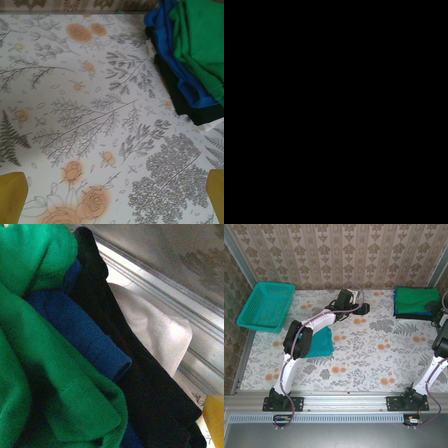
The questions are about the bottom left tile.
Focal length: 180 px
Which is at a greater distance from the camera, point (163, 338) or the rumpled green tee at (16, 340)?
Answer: point (163, 338)
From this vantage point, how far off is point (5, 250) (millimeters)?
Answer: 82
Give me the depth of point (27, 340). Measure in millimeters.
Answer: 65
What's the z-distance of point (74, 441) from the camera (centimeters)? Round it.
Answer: 6
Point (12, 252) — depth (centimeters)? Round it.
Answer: 8
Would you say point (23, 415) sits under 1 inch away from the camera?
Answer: No.
